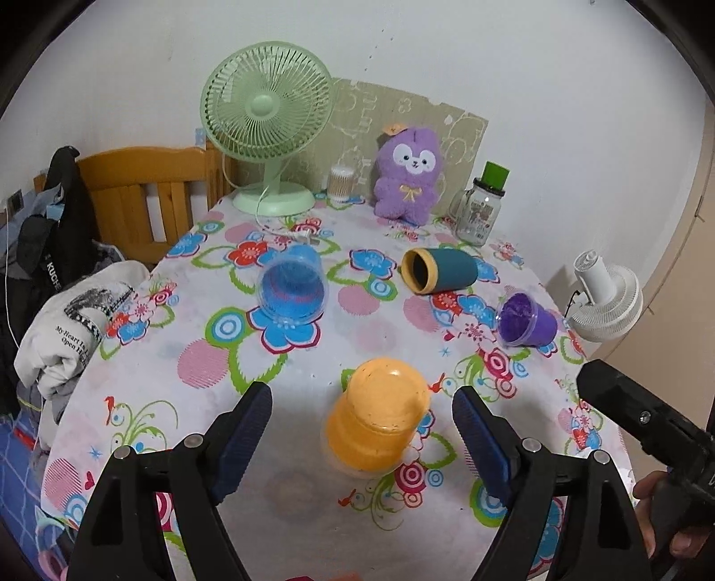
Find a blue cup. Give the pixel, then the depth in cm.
(x=290, y=287), 32.7 cm

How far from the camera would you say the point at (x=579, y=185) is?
roughly 55.5 cm

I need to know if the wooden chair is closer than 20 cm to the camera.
no

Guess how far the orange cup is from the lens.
roughly 14.9 cm

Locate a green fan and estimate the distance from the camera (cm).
(x=269, y=125), 33.1 cm

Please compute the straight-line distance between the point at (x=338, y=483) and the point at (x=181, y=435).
roughly 13.5 cm

